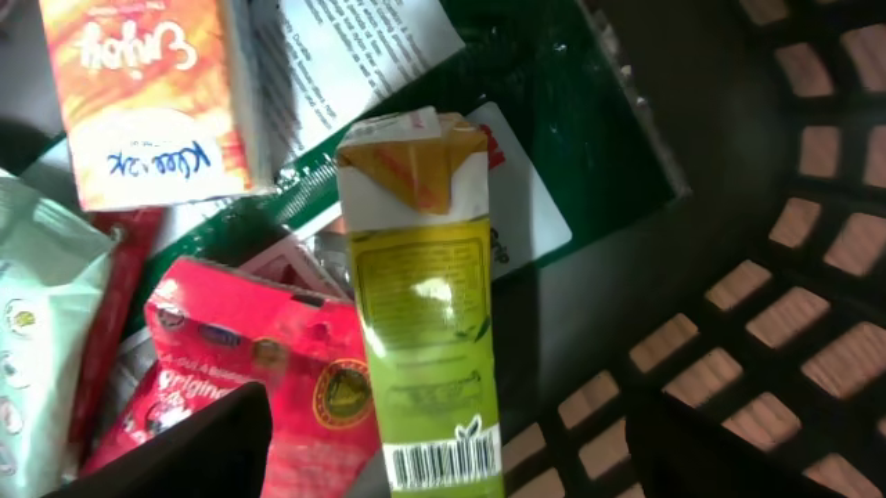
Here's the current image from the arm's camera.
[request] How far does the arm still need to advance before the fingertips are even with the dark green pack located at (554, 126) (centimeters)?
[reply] 9.0
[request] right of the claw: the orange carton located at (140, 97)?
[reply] no
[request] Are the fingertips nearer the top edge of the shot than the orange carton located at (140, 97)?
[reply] no
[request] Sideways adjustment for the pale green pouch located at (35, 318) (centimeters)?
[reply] 12.3 left
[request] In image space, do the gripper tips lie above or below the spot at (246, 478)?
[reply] above
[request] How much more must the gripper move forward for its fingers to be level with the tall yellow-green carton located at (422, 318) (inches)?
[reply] 1.1
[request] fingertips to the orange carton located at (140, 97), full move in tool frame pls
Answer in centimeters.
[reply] 8.4 left / 5.6 up / 5.8 forward
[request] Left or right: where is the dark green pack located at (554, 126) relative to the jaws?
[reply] right
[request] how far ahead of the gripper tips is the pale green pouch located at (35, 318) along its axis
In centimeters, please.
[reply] 4.0
